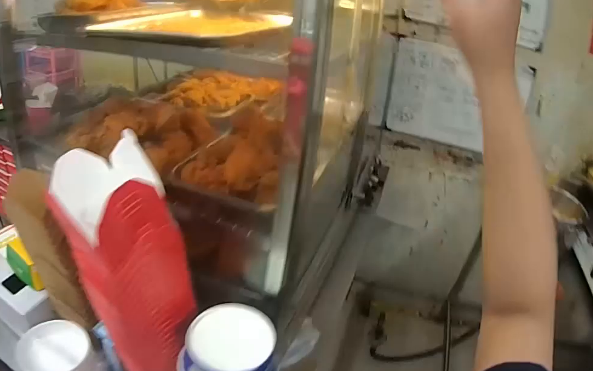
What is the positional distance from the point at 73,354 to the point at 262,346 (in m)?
0.320

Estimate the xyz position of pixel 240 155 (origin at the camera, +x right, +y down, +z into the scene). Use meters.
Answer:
(-0.077, -0.041, 0.516)

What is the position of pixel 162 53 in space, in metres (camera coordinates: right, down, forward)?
(-0.169, -0.169, 0.438)

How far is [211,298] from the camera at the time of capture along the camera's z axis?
607 mm

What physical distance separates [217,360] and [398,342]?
1474 mm

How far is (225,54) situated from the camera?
0.385 metres

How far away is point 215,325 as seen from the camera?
0.422m

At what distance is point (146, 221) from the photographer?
342 mm

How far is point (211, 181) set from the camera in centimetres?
52.0

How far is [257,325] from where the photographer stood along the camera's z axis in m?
0.437

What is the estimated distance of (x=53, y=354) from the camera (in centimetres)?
47.4

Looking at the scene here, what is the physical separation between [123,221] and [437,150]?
55.58 inches

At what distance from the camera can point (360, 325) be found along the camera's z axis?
169.5 centimetres

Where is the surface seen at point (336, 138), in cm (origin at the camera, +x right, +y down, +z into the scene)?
(6.9, -7.9, 64.2)

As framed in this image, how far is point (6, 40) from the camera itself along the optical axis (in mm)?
479
